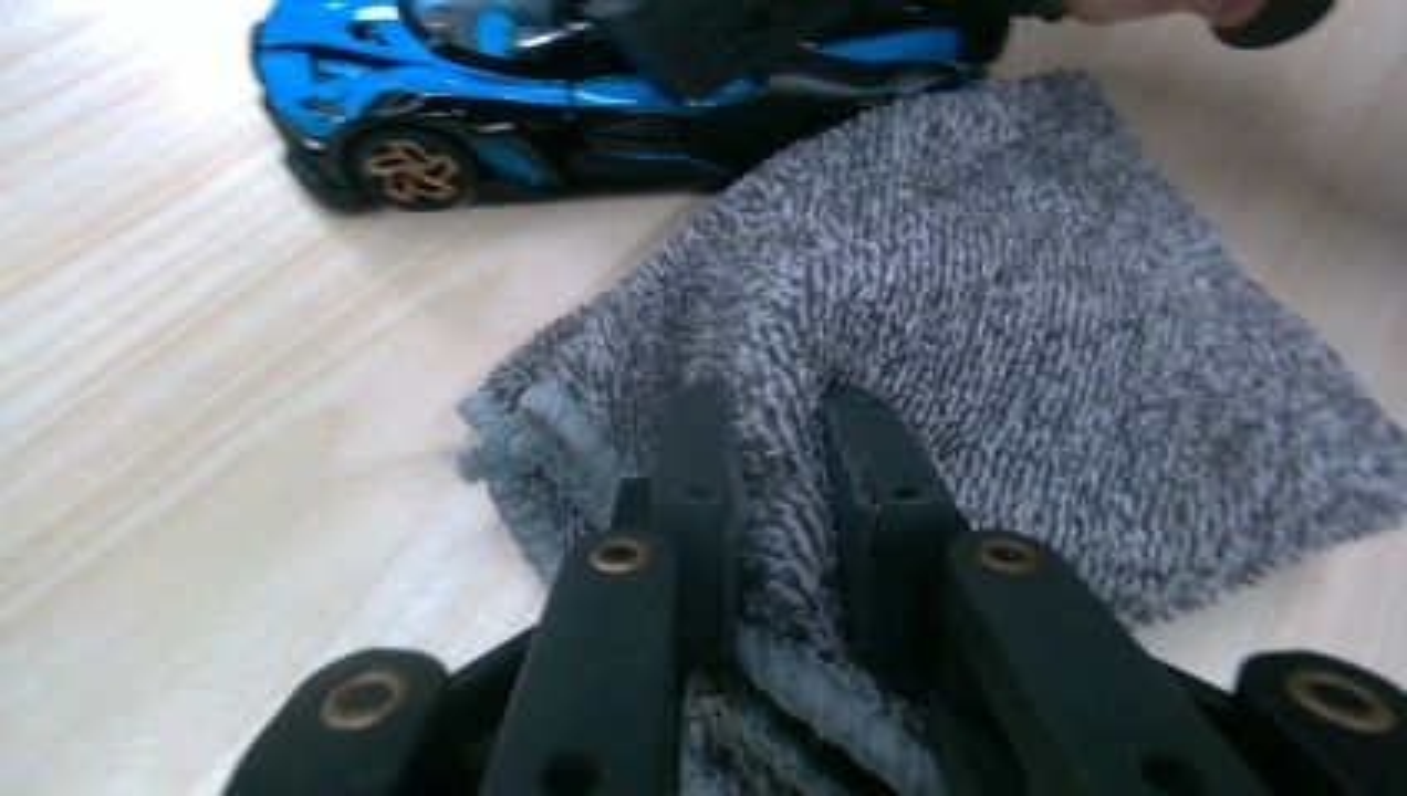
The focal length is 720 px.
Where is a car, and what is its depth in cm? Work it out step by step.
Position in the image: (446, 104)
Opposite edges: (267, 104), (874, 104)
Size in pixels = 874 - 267 = 607 px
Actual size ~ 11.6 cm
Distance from the camera = focal length * actual size / size in pixels = 720 * 11.6 / 607 = 13.8 cm
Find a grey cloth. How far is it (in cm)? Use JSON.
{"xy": [960, 260], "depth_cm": 10.8}
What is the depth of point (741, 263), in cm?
10.4
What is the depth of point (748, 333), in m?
0.095
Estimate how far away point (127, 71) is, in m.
0.155
